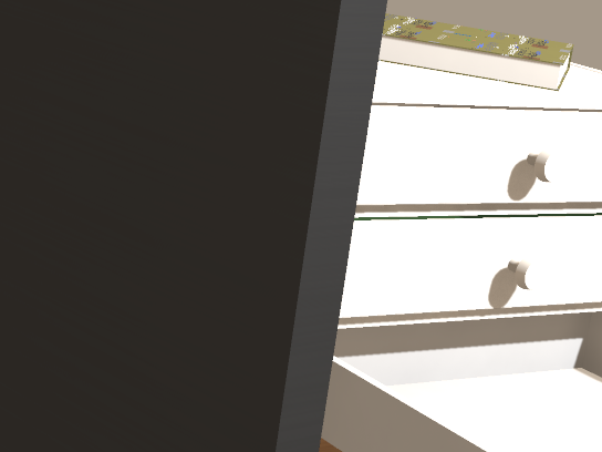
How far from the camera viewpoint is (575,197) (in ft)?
4.251

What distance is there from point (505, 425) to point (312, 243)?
0.791m

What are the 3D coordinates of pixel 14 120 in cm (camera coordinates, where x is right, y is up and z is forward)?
(-10.6, 3.9, 61.4)

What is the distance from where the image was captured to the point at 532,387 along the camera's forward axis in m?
1.373

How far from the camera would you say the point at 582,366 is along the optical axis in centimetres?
144.5

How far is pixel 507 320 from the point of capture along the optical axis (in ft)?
4.526

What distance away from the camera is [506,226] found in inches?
49.69

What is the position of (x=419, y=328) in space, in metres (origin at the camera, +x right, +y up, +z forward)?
(0.096, -0.083, 1.327)

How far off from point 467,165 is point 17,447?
65.2 cm

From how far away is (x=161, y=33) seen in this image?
550 mm

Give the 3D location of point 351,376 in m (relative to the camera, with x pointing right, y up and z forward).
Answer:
(0.036, -0.106, 1.166)

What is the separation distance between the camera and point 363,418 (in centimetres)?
115.5

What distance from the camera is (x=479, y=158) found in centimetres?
122.8

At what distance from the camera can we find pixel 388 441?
1131 millimetres
